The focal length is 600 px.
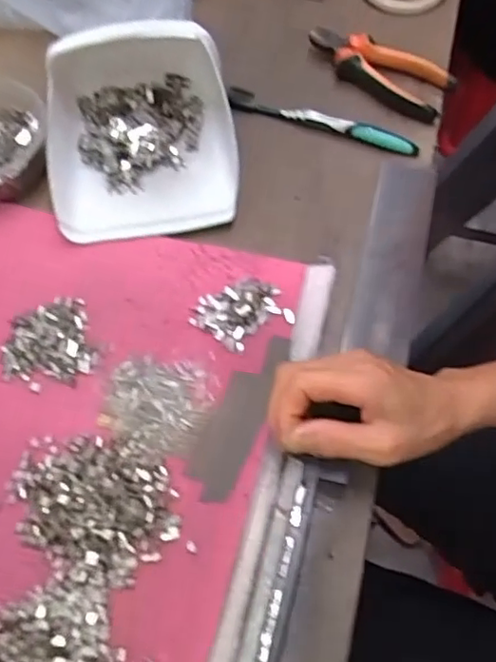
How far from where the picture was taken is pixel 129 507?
403 millimetres

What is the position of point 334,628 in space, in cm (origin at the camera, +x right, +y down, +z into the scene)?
(5.4, 17.9, 38.7)

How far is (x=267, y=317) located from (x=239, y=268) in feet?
0.160

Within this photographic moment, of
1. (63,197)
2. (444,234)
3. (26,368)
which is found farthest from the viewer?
(444,234)

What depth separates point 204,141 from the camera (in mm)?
527

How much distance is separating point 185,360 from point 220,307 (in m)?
0.047

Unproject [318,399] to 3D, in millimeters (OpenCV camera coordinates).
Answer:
(44, 40, 372)

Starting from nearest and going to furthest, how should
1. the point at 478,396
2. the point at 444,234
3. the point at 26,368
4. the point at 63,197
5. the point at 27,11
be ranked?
1. the point at 478,396
2. the point at 26,368
3. the point at 63,197
4. the point at 27,11
5. the point at 444,234

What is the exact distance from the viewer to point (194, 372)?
0.441 m

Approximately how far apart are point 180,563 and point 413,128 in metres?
0.408

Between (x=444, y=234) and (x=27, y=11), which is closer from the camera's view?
(x=27, y=11)

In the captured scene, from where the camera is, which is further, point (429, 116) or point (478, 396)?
point (429, 116)

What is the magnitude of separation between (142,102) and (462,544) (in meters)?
0.515

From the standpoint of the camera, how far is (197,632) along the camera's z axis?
1.255 feet

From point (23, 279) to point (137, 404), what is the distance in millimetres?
142

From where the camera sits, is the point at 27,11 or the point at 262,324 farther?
the point at 27,11

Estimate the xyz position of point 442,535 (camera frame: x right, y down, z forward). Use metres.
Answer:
(0.189, 0.195, 0.594)

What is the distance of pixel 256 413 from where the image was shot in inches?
16.79

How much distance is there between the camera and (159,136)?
521 millimetres

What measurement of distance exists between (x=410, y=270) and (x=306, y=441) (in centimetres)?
17.3

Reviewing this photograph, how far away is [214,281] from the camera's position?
472 mm

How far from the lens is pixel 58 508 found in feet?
1.317

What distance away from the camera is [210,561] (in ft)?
1.298
